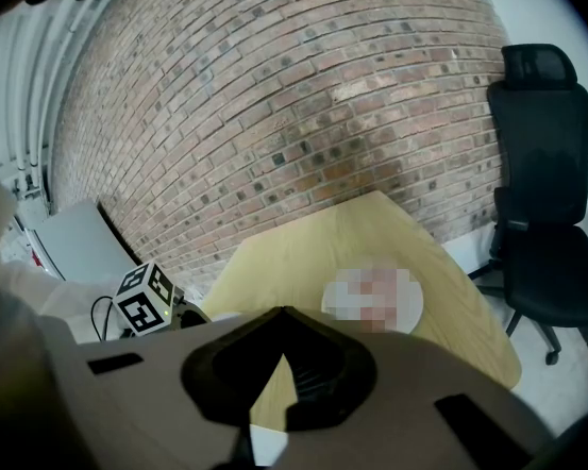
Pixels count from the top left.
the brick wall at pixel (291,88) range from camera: 40.4 cm
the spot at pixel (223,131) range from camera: 48.9 cm
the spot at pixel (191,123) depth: 47.1 cm
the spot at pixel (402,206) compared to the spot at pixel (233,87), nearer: the spot at pixel (233,87)
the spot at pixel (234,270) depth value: 51.5 cm
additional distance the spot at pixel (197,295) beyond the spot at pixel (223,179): 49.4 cm
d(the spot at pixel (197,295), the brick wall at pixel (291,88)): 139.0 cm
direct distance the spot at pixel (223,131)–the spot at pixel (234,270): 50.9 cm
